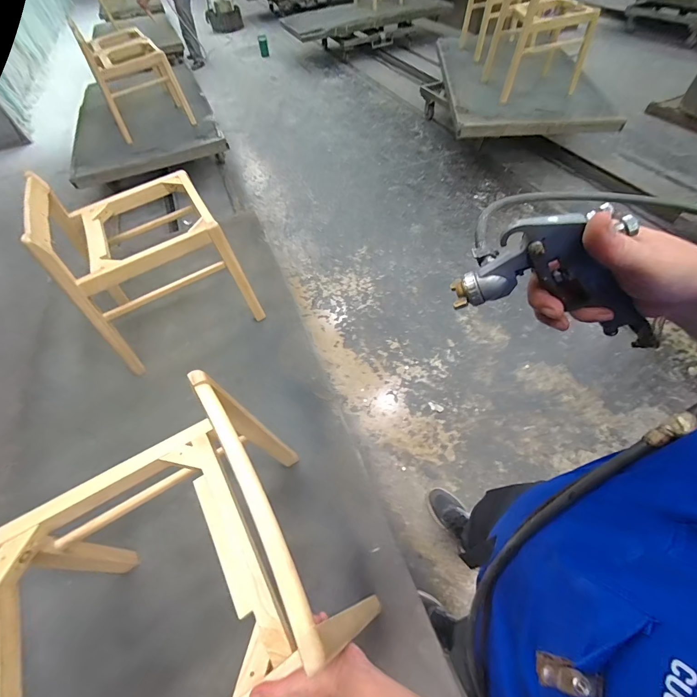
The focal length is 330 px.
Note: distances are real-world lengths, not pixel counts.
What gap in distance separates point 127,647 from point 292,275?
73.53 inches

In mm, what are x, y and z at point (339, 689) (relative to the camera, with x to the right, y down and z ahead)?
(-10, 411, 408)

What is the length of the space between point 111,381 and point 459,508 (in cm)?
141.5

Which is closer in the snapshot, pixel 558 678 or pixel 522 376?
pixel 558 678

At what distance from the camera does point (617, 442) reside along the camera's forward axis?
54.42 inches

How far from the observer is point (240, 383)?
1323 millimetres

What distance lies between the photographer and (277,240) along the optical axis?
2475 millimetres

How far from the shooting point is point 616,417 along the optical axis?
1.473 meters

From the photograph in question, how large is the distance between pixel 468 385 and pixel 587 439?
524 millimetres

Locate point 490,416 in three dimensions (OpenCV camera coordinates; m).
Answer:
(0.660, 0.312, 1.533)

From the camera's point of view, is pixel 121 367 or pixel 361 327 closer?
pixel 121 367

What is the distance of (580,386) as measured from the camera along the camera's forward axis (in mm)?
1617

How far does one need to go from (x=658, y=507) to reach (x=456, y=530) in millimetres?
1111

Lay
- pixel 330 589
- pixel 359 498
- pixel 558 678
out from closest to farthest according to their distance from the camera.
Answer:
pixel 558 678, pixel 330 589, pixel 359 498

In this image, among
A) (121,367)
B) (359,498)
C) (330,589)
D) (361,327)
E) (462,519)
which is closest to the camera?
(330,589)

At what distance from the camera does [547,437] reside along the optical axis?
1434 millimetres

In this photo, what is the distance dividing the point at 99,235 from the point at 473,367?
1689 mm

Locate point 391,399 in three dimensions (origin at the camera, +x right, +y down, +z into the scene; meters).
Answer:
(0.211, 0.244, 1.622)

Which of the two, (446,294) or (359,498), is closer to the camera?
(359,498)

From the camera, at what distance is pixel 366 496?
984 millimetres

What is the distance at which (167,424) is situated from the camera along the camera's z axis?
1.217 m

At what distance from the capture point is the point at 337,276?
219.8cm

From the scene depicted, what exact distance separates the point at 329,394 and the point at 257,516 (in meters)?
0.740
